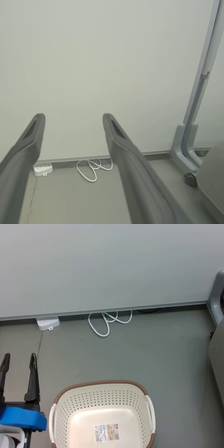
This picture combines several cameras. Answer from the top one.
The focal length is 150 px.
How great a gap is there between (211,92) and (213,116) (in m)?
0.147

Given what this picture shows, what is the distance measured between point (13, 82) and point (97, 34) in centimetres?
37.4

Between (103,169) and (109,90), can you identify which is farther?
(103,169)

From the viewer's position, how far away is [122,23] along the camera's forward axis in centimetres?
57.3

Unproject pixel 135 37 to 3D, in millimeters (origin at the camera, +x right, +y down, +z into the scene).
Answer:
(92, -291, 609)

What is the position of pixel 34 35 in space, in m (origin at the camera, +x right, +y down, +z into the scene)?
(-0.272, -0.275, 0.488)

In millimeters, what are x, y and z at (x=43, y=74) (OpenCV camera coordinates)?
(-265, -147, 549)

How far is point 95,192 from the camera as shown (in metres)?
0.680

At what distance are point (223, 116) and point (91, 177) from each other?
2.497 ft

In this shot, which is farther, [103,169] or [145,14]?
[103,169]

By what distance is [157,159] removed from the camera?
0.946 metres

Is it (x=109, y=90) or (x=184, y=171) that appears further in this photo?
(x=184, y=171)

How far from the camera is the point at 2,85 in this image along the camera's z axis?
0.514 meters

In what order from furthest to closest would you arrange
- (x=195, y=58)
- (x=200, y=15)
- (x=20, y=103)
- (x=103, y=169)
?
(x=103, y=169), (x=195, y=58), (x=200, y=15), (x=20, y=103)

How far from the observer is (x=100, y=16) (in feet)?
1.766

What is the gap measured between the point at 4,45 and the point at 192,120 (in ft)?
3.036

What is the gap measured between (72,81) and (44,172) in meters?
0.483

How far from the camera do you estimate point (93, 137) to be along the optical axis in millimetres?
735

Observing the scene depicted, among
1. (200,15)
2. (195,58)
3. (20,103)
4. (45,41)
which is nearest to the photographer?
(45,41)

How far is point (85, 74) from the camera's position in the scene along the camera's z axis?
1.979 ft

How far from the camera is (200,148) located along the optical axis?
38.67 inches

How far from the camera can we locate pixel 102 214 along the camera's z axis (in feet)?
1.966

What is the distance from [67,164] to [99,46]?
0.616 m
